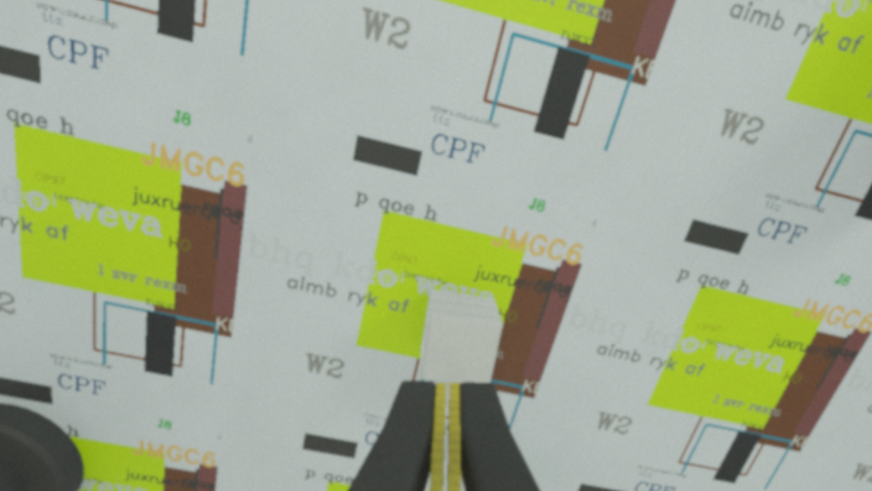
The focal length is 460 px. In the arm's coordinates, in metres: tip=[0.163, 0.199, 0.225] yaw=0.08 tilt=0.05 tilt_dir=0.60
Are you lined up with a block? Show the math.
Block: pixel (459, 337)
Going straight down, the gripper lands at: (439, 242)
Offset right in the picture ≈ 0.011 m
Offset up in the picture ≈ -0.042 m
Picture right, in the arm's axes = (cos(yaw), sin(yaw)) = (cos(0.08), sin(0.08)) = (0.997, 0.080)
Picture up, in the arm's axes = (-sin(yaw), cos(yaw)) = (-0.080, 0.997)
Move = offset right × picture right + offset up × picture up = 0.011 × (0.997, 0.080) + (-0.042) × (-0.080, 0.997) = (0.014, -0.041) m
Goal = tip + move = (0.163, 0.199) + (0.014, -0.041) = (0.177, 0.158) m
Distance to move = √(0.014² + (-0.041)²) = 0.043 m
Lined up (within 0.02 m)? 0.043 ≥ 0.02, so no
